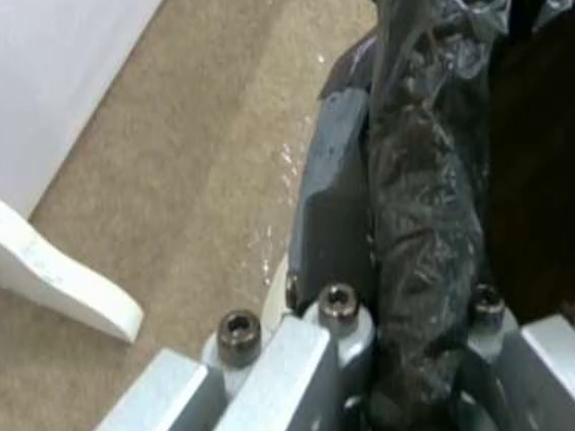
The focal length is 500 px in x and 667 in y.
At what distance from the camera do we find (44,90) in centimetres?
48.4

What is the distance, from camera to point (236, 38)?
667mm

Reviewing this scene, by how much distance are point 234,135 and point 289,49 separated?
0.132m

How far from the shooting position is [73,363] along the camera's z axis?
1.623 ft

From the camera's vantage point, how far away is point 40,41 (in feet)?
1.495

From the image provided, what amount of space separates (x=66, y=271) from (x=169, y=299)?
0.328 feet

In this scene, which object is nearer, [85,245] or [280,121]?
[85,245]

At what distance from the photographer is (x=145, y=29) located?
25.52 inches

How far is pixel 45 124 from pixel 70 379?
18.4cm

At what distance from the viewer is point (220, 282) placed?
0.541 metres

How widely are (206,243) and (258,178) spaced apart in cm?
8.5

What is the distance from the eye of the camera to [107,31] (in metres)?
0.558

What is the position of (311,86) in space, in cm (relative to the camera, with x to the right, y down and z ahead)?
(3.2, -12.8, 65.4)

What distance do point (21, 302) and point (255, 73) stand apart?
325mm

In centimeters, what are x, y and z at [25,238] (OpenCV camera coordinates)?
(-22.2, 1.4, 45.0)

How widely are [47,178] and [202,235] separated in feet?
0.530

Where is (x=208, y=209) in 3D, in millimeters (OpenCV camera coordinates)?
(-87, -6, 570)

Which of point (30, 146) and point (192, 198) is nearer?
point (30, 146)

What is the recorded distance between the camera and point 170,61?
63.9 centimetres

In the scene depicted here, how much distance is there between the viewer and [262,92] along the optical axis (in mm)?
640
